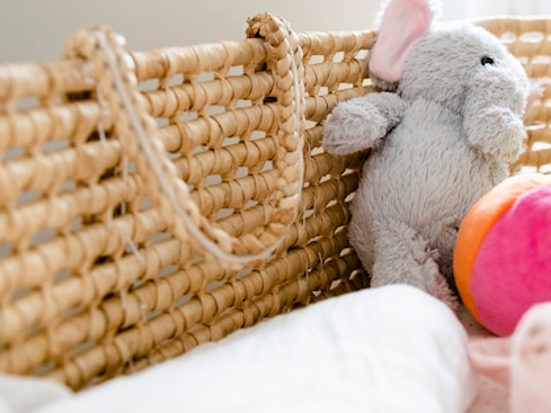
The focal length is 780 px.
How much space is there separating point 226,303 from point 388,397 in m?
0.23

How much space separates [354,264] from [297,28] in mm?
359

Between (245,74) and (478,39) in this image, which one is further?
(478,39)

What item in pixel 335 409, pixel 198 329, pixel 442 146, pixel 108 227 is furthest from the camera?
pixel 442 146

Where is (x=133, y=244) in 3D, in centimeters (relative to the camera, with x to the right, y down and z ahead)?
(-11, 3, 58)

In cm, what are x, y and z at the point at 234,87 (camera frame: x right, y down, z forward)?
(-3, -10, 66)

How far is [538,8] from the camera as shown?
1289 millimetres

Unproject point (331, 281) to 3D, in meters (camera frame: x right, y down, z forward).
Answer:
(0.06, 0.08, 0.83)

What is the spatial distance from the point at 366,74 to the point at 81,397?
1.77 ft

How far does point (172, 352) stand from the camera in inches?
25.0

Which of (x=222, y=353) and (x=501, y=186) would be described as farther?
(x=501, y=186)

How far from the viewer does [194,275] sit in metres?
0.65

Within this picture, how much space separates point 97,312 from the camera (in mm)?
566

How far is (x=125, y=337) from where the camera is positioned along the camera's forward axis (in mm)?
591

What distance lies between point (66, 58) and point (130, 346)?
217 mm

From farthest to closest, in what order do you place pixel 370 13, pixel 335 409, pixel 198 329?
pixel 370 13 > pixel 198 329 > pixel 335 409

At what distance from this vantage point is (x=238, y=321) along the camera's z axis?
704mm

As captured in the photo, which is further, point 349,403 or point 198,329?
point 198,329

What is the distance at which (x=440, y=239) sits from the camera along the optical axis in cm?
79

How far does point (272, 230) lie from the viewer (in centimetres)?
66

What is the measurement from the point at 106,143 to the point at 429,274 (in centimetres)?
35

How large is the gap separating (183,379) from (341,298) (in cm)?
17

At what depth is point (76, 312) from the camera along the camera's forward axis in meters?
0.56
